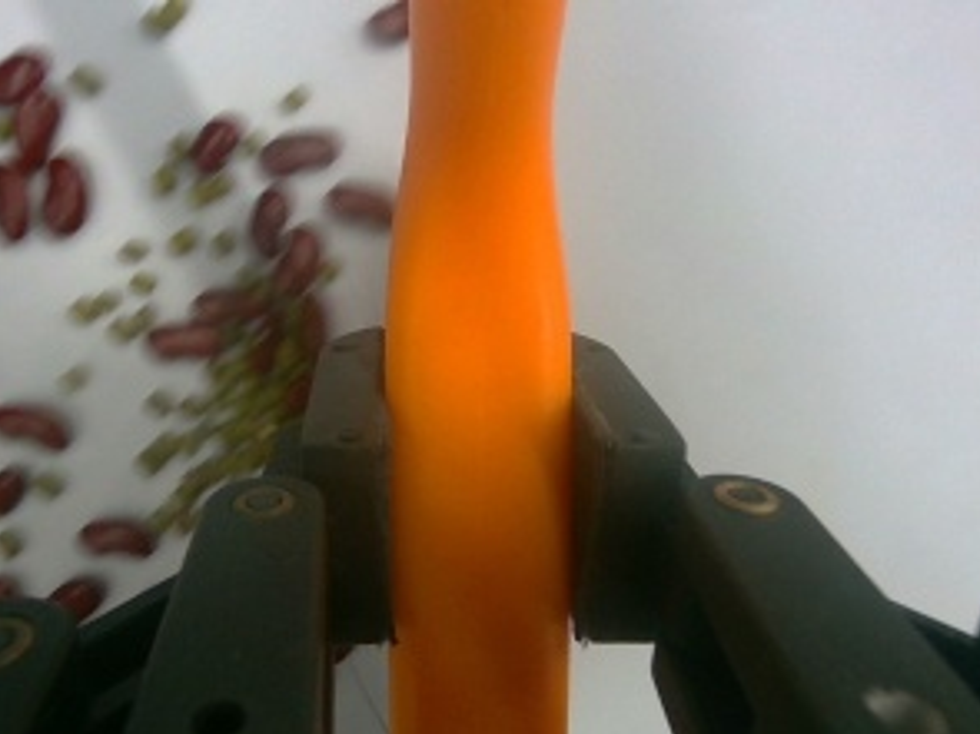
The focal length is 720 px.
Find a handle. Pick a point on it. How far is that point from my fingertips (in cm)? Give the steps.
Where the fingertips would meet: pixel (464, 453), depth ≈ 11.2 cm
Handle: pixel (480, 483), depth ≈ 7.4 cm
Ahead = object depth − fingertip depth = 7.4 − 11.2 = -3.8 cm
Right of the fingertips ≈ -0.1 cm
Down from the fingertips ≈ 0.0 cm
Total distance = √(ahead² + right² + down²) = √((-3.8)² + (-0.1)² + 0.0²) = 3.8 cm
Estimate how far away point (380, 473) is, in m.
0.070
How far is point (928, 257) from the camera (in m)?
0.205
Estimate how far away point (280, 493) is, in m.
0.070
